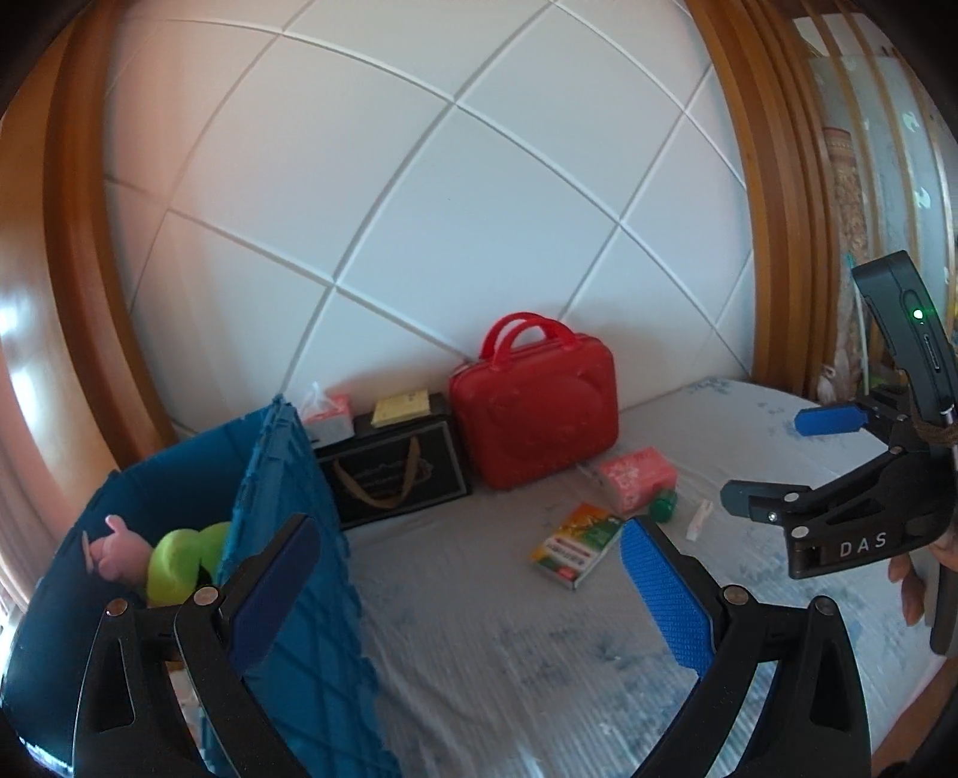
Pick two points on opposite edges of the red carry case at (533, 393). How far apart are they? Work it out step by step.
Actual size ≈ 29.7 cm
Edge pixels: (456, 420), (614, 365)
Apparent size = sqrt((614 - 456)^2 + (420 - 365)^2) = 167 px
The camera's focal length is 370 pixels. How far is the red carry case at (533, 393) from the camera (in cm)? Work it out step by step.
Depth = focal length * actual size / apparent size = 370 * 29.7 / 167 = 65.8 cm
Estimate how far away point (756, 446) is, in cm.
58.8
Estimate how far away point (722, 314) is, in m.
0.834
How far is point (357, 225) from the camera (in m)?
0.578
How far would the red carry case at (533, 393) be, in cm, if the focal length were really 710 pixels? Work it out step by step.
Depth = focal length * actual size / apparent size = 710 * 29.7 / 167 = 126.3 cm
